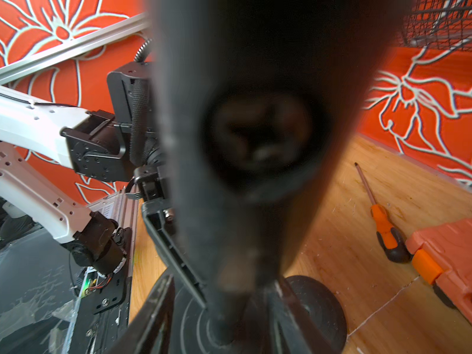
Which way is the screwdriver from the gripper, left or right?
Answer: Going by the photo, right.
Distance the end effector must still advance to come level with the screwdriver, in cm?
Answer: The screwdriver is 19.9 cm ahead.
